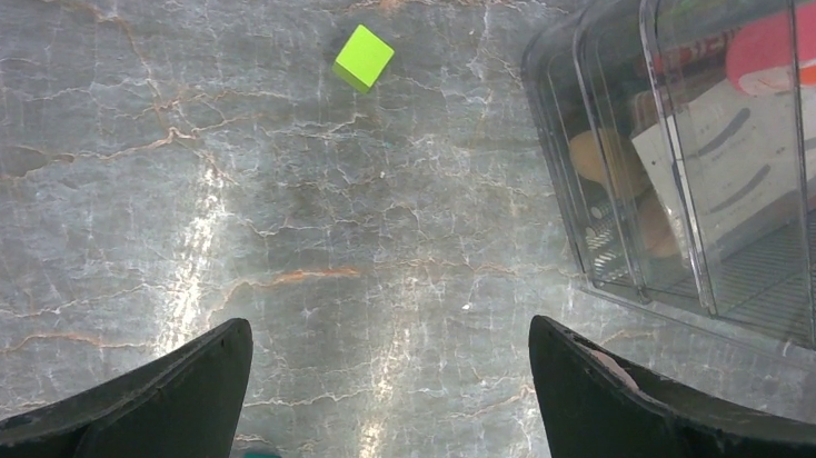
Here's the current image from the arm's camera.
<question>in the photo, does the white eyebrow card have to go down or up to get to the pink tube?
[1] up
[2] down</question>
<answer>1</answer>
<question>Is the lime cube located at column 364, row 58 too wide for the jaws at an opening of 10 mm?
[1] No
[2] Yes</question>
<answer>2</answer>
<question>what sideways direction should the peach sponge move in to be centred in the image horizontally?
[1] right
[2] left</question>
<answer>2</answer>
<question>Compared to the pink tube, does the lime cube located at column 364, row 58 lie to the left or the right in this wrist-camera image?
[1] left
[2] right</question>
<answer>1</answer>
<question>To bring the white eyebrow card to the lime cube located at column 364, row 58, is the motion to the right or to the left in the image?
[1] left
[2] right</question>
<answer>1</answer>
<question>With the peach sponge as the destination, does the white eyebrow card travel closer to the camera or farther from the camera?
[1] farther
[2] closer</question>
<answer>1</answer>
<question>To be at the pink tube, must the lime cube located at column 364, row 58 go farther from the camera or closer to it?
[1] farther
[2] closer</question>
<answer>2</answer>
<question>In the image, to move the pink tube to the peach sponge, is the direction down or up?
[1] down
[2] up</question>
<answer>1</answer>
